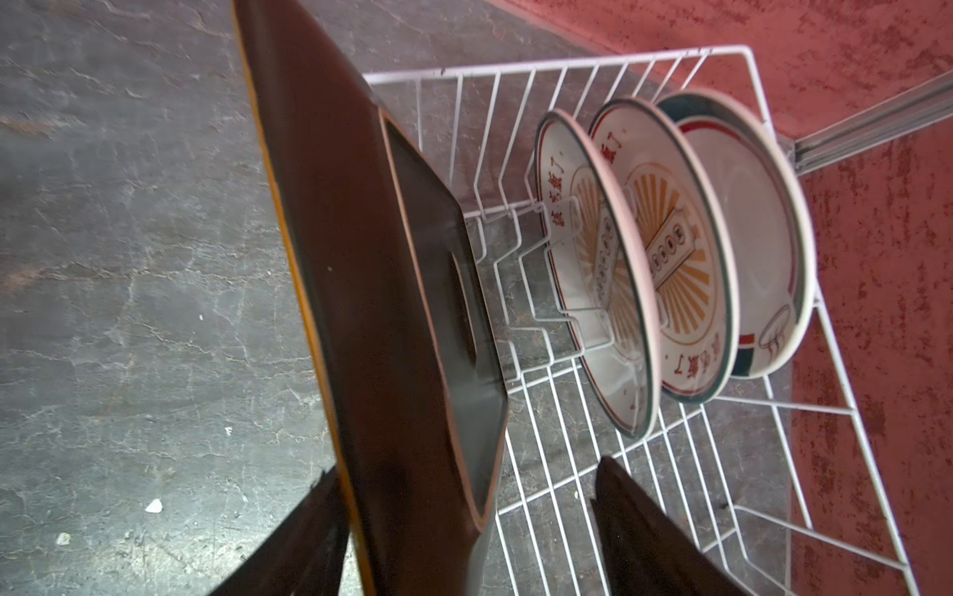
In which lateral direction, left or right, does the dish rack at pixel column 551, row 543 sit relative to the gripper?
Pretty sure it's right.

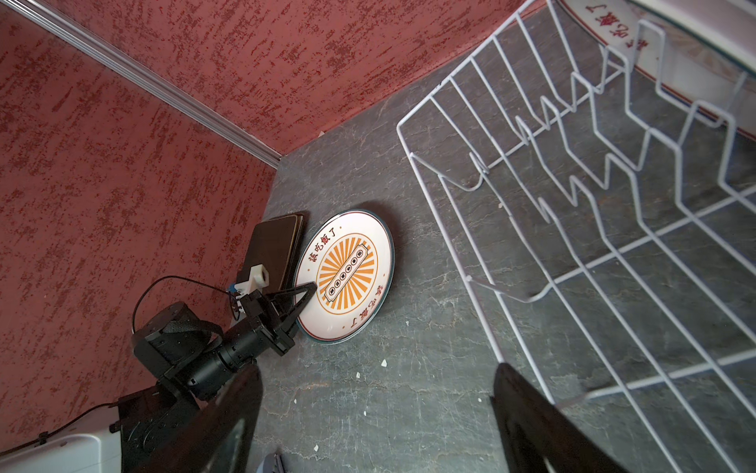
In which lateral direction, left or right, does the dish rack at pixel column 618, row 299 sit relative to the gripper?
Pretty sure it's right.

